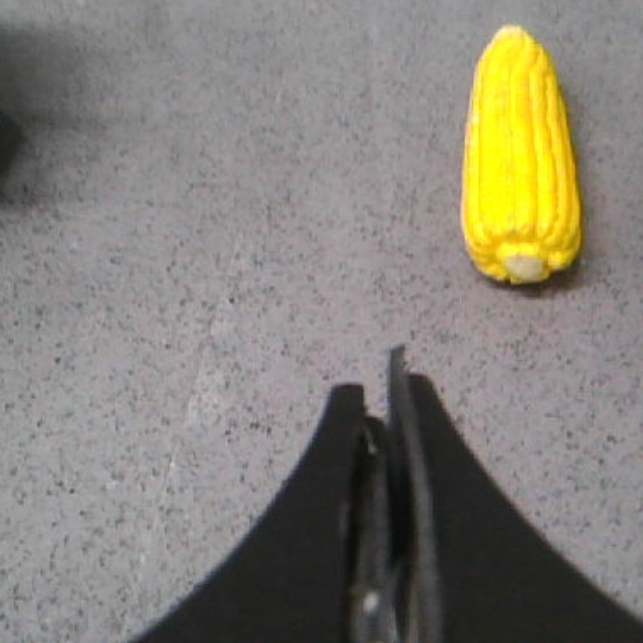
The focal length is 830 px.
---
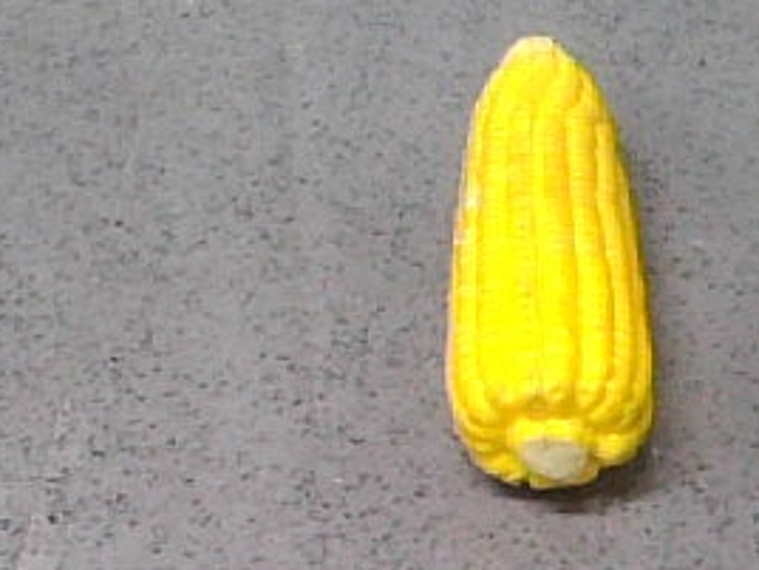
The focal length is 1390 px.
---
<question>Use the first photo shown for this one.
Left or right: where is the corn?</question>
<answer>right</answer>
